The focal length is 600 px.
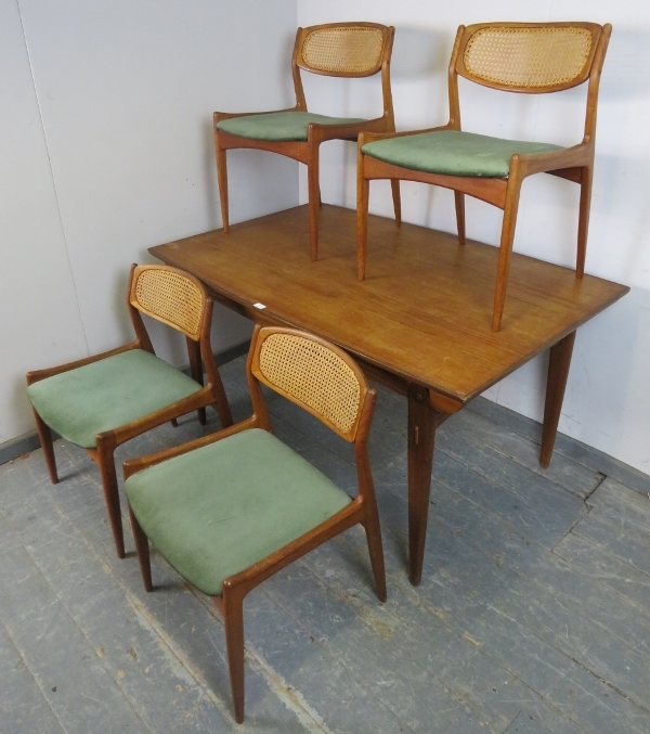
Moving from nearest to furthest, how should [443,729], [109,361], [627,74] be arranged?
1. [443,729]
2. [627,74]
3. [109,361]

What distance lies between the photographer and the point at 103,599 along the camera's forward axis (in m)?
1.50

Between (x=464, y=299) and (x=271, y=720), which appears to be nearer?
(x=271, y=720)

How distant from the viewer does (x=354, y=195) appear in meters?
2.32

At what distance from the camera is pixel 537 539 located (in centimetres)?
166

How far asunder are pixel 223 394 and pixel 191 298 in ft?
0.91

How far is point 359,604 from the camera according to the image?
148cm

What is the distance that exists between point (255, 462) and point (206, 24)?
1.49 m

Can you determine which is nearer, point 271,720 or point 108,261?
point 271,720

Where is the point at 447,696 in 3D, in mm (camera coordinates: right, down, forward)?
(263, 704, 1276)

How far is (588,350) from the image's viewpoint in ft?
5.91

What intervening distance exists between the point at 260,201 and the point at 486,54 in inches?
40.2

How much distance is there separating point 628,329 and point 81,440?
151 centimetres

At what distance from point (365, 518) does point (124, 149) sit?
4.57 ft

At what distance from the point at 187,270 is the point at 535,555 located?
51.7 inches

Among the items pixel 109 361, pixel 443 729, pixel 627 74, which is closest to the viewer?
pixel 443 729

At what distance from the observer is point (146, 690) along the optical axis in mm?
1297

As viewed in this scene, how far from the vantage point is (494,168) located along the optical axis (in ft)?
4.30

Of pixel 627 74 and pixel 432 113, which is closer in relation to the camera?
pixel 627 74

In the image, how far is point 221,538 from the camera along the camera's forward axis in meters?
1.15

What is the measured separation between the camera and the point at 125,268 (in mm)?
2057

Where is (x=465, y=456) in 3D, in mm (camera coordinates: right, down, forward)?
(461, 296, 1963)

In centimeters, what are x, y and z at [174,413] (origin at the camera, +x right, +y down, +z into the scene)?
(-39, 12, 154)
